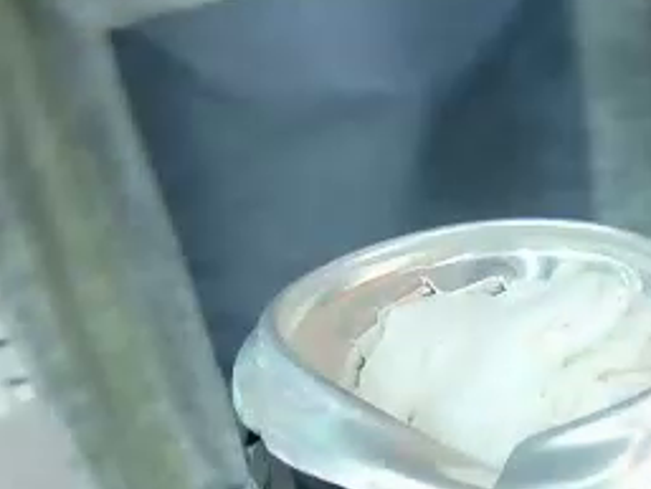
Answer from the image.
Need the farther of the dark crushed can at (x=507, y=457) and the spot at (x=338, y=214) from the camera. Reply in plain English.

That would be the spot at (x=338, y=214).

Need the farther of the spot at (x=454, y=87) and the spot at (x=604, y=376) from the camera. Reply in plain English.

That would be the spot at (x=454, y=87).

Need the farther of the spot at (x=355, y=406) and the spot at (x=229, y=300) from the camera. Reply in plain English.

That would be the spot at (x=229, y=300).

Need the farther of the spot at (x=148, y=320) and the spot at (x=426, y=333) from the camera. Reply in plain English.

That would be the spot at (x=148, y=320).

